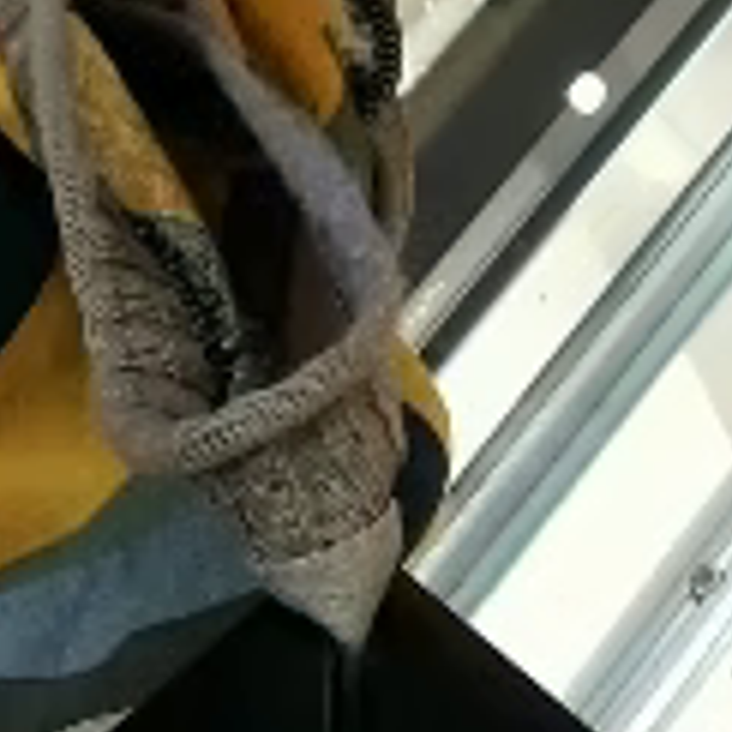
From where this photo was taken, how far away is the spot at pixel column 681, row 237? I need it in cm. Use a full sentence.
From the viewpoint of this photo, the spot at pixel column 681, row 237 is 38.6 centimetres away.
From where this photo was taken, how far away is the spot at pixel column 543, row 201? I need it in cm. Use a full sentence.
From the viewpoint of this photo, the spot at pixel column 543, row 201 is 36.6 centimetres away.
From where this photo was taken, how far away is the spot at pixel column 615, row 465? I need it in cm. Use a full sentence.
From the viewpoint of this photo, the spot at pixel column 615, row 465 is 38.9 centimetres away.
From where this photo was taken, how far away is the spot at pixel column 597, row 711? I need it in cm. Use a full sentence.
From the viewpoint of this photo, the spot at pixel column 597, row 711 is 40.0 centimetres away.
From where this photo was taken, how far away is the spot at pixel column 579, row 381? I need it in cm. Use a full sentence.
From the viewpoint of this photo, the spot at pixel column 579, row 381 is 38.0 centimetres away.
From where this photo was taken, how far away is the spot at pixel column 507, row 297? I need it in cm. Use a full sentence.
From the viewpoint of this photo, the spot at pixel column 507, row 297 is 36.6 centimetres away.
